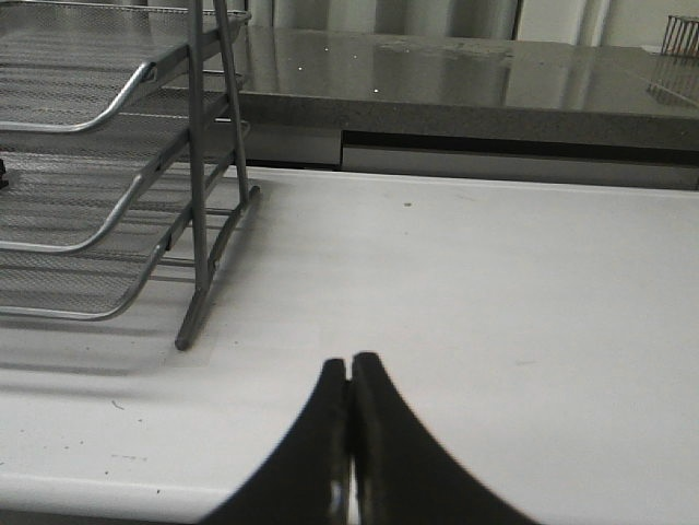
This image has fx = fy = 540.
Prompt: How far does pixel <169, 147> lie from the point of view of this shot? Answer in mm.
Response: 359 millimeters

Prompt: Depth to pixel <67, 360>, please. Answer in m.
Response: 0.369 meters

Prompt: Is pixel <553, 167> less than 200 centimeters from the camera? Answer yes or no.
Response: yes

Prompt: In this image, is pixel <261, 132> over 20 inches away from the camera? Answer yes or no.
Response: yes

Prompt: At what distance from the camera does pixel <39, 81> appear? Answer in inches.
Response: 15.0 inches

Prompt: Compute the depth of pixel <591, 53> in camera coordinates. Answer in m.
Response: 1.037 meters

